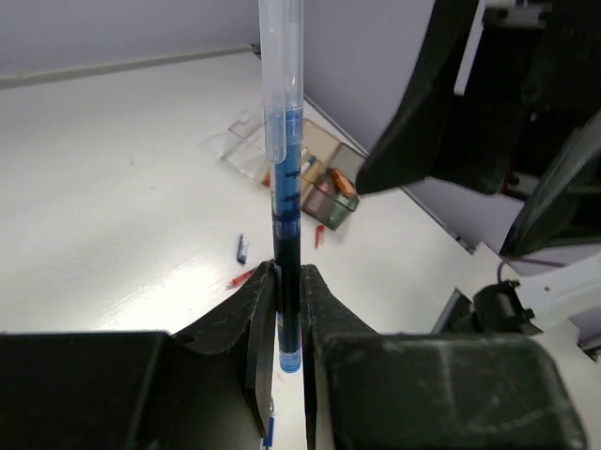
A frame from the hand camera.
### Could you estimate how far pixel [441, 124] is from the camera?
roughly 0.193 meters

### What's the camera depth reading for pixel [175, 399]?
roughly 0.046 meters

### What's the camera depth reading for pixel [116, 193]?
roughly 0.497 meters

